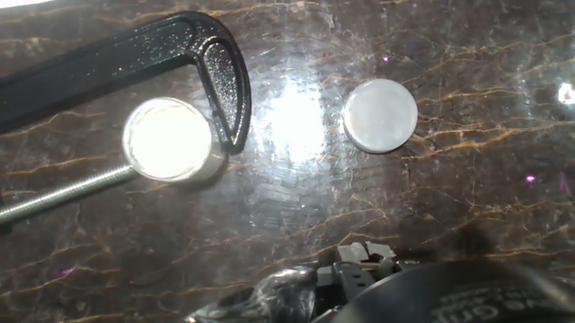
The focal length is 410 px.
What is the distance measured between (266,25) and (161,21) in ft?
0.32

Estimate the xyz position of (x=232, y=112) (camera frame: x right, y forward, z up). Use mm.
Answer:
(-55, 366, 47)

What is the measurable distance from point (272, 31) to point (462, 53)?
0.18 meters

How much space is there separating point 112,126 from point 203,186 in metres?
0.10

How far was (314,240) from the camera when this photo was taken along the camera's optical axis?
37.5cm

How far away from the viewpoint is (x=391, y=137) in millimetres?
364

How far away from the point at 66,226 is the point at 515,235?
41.4cm

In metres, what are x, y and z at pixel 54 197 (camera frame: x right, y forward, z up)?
(-0.216, 0.369, -0.030)

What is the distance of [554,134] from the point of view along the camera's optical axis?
373mm

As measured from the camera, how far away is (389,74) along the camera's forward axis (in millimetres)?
380

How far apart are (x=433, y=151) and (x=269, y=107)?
15.7 centimetres

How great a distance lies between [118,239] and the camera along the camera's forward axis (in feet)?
1.25

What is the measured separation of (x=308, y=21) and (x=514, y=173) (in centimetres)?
23.6

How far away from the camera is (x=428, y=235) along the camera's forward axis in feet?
1.22

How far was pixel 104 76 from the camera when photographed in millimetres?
378

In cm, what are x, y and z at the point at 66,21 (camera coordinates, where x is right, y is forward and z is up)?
(-21.8, 39.1, 13.7)

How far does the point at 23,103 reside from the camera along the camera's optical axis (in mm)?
378

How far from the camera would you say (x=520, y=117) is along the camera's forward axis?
0.38 meters
